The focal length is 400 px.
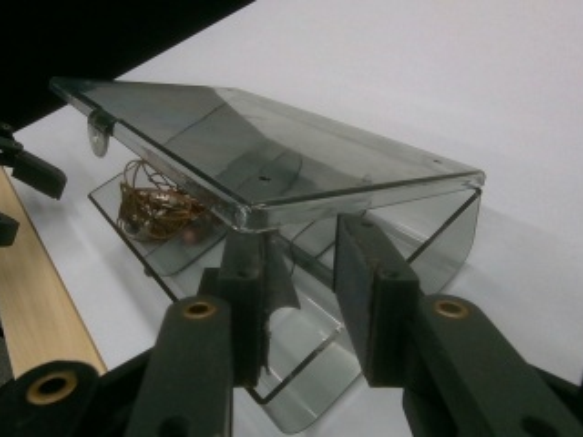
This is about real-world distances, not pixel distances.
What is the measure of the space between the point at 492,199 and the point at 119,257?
0.754 ft

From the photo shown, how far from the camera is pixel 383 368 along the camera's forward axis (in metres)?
0.079

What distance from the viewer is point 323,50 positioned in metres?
0.401

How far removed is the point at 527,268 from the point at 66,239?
0.292 meters

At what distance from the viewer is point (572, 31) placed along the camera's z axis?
1.052ft

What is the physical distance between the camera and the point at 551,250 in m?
0.195

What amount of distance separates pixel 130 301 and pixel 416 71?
28.1 centimetres

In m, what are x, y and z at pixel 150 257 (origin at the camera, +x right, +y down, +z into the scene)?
(-0.079, 0.022, 0.216)

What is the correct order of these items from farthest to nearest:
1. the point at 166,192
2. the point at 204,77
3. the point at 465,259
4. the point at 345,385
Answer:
the point at 204,77 → the point at 166,192 → the point at 465,259 → the point at 345,385

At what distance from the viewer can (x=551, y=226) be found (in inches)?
8.03

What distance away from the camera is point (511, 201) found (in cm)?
22.0

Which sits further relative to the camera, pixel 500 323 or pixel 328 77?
pixel 328 77

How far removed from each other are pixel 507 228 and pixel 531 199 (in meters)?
0.025

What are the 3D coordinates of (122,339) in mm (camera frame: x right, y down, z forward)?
(-92, 66, 210)

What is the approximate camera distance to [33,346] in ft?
0.799

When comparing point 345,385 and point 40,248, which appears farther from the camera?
point 40,248

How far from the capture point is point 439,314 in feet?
0.231

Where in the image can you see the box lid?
(261, 152)
